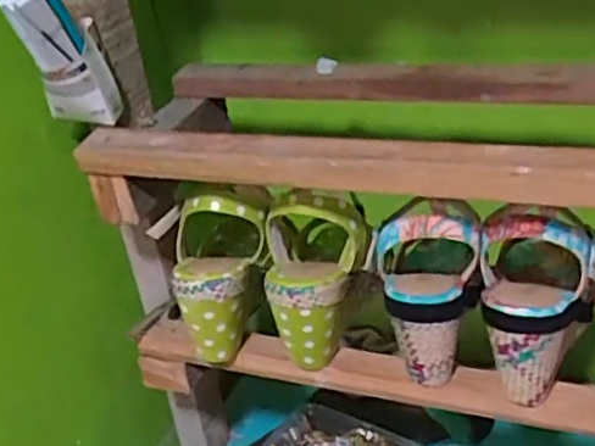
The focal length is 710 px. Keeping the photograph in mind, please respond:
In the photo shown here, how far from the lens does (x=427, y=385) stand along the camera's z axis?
0.559 m

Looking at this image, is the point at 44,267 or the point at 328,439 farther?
the point at 328,439

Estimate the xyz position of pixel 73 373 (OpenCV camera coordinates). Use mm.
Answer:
(-228, 153, 724)

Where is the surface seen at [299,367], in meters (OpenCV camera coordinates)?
(0.002, 0.121, 0.599)

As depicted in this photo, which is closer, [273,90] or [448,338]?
[448,338]

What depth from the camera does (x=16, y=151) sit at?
2.143 ft

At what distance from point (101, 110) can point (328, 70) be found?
8.10 inches

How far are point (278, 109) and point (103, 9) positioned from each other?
273 mm

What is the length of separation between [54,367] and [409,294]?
1.294 ft

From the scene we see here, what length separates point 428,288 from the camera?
0.525 meters

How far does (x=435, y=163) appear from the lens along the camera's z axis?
0.470 meters

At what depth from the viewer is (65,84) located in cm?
56.6

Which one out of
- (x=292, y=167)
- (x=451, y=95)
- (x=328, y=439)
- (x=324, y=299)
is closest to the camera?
(x=292, y=167)

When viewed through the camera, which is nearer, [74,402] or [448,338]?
[448,338]

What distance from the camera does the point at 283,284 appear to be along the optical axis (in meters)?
0.546

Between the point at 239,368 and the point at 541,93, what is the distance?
34.5 centimetres

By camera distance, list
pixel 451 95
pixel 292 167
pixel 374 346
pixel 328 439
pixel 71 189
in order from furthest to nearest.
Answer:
pixel 374 346 → pixel 328 439 → pixel 71 189 → pixel 451 95 → pixel 292 167

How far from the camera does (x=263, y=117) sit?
85.6 centimetres

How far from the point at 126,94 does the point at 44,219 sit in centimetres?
15.1

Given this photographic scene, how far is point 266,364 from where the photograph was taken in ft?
2.030

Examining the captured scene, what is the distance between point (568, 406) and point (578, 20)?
1.305 ft

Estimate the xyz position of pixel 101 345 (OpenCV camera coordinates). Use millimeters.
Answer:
(-200, 125, 727)

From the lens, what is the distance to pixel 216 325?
587mm
